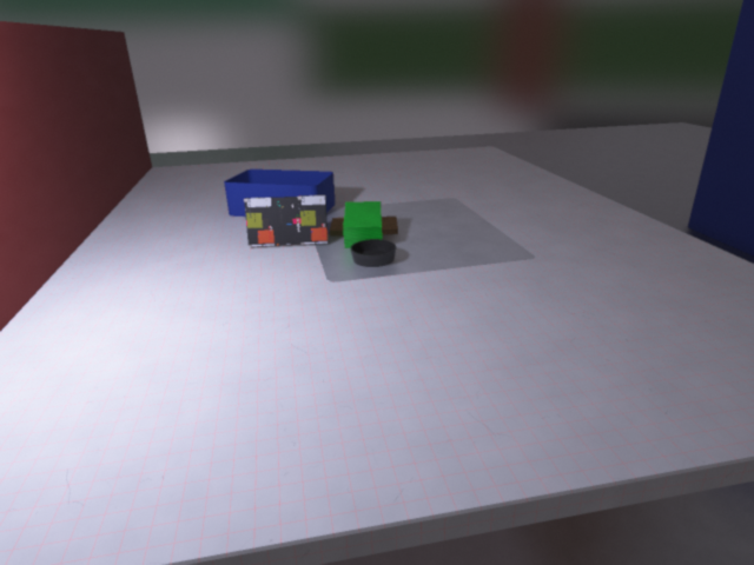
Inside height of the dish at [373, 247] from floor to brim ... 1.8 cm
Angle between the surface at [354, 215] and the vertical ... 81°
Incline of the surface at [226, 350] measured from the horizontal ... 0°
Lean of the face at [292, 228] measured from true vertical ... 13°
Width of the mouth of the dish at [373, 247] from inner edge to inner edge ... 7.0 cm
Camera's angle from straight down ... 65°
